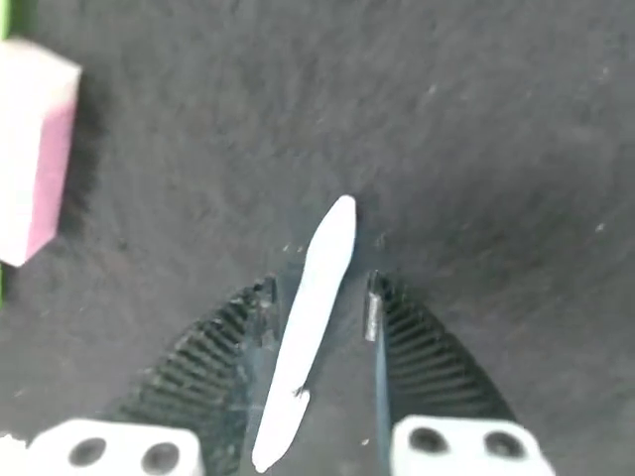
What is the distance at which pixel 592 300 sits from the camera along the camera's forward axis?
4.75 inches

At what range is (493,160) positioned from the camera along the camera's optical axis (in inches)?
4.05

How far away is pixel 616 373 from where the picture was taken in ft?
0.441

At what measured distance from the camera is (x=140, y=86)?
0.355 ft

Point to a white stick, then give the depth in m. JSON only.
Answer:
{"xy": [303, 347], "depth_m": 0.140}

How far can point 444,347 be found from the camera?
0.099m

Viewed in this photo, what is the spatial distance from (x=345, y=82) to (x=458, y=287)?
65 millimetres

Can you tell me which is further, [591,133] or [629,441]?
[629,441]

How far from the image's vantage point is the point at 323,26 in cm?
9.3

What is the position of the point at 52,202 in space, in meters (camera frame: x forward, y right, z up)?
(0.129, -0.074, 0.008)

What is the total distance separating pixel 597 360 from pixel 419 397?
7.8cm

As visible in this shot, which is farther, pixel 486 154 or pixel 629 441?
pixel 629 441

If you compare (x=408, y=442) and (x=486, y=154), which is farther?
(x=486, y=154)

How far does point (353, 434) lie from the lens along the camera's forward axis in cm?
17.8

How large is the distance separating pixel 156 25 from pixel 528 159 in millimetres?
87

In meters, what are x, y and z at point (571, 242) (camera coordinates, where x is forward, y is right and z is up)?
(0.112, 0.064, -0.003)

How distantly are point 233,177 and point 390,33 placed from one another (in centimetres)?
5.2

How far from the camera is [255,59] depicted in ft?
0.326
